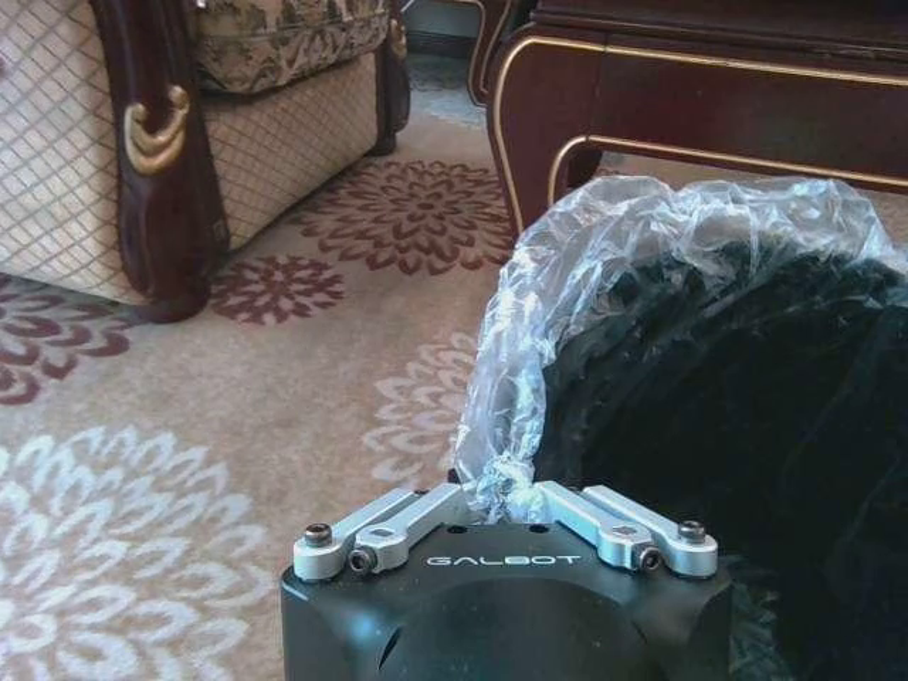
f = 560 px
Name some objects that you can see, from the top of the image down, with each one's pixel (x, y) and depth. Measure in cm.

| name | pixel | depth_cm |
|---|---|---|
| dark wooden coffee table | [806, 87] | 55.0 |
| beige upholstered armchair | [144, 142] | 68.1 |

